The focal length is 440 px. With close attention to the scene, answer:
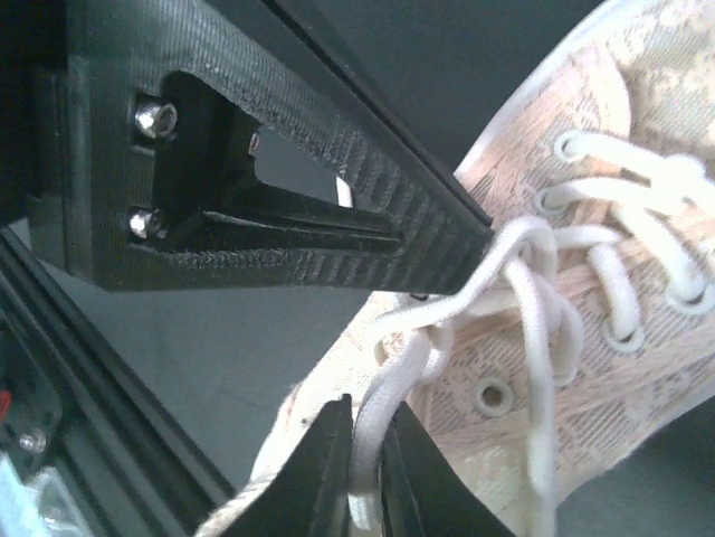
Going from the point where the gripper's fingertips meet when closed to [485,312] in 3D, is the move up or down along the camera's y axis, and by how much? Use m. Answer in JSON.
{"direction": "up", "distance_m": 0.024}

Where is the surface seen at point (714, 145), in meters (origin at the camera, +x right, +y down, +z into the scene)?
(0.090, -0.031, 0.108)

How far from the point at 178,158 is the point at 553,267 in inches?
3.19

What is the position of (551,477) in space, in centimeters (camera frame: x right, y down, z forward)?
(4.3, 4.5, 9.3)

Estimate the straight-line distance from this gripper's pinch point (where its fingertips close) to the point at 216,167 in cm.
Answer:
6.6

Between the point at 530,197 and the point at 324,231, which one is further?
the point at 530,197

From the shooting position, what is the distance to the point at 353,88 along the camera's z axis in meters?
0.077

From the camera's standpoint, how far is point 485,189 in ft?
0.395

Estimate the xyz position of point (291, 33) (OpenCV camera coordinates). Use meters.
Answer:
(-0.010, -0.037, 0.068)

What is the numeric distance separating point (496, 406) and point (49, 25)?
0.108 m

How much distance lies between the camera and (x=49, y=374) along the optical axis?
294 mm

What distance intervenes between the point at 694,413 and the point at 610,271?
2.72 inches

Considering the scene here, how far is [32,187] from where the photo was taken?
0.268 ft

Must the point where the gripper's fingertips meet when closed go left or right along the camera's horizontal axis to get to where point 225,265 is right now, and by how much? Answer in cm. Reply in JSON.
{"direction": "left", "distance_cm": 2.9}

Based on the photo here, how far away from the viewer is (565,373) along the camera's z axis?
0.096 metres

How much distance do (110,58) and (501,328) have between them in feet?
0.300

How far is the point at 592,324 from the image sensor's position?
9.8 centimetres

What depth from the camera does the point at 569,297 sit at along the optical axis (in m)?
0.100

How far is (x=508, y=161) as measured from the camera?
0.391ft

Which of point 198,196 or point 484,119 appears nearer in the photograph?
point 198,196

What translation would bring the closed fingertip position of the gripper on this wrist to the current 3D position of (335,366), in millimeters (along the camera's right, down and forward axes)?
(-8, -5, 33)

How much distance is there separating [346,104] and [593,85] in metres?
0.076

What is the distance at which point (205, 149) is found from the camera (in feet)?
0.291

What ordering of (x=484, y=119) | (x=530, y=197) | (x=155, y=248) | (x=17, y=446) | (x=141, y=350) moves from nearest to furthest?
(x=155, y=248)
(x=530, y=197)
(x=484, y=119)
(x=141, y=350)
(x=17, y=446)

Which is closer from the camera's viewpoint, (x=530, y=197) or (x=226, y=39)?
(x=226, y=39)

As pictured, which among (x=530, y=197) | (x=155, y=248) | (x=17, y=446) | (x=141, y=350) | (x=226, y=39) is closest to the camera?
(x=226, y=39)

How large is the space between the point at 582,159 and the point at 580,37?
0.035 meters
